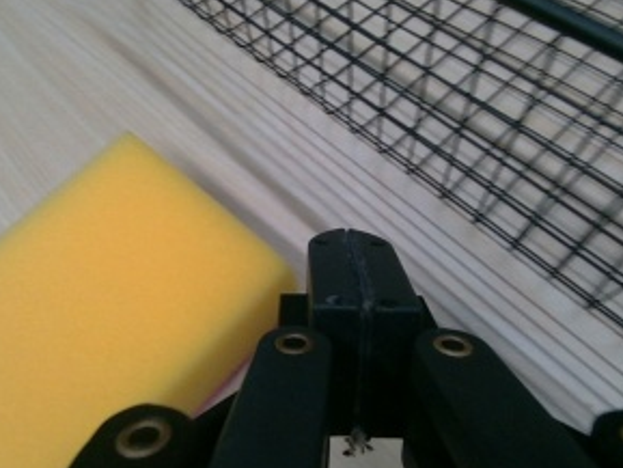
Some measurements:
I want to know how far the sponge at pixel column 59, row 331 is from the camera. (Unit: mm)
Around 115 millimeters
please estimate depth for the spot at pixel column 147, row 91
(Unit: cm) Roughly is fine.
Around 19 centimeters
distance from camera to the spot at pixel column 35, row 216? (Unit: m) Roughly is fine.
Around 0.13 meters
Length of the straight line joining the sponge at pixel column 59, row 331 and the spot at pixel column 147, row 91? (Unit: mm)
Around 111 millimeters
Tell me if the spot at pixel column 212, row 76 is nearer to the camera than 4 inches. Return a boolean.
False
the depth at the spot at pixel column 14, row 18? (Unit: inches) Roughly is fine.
Around 9 inches
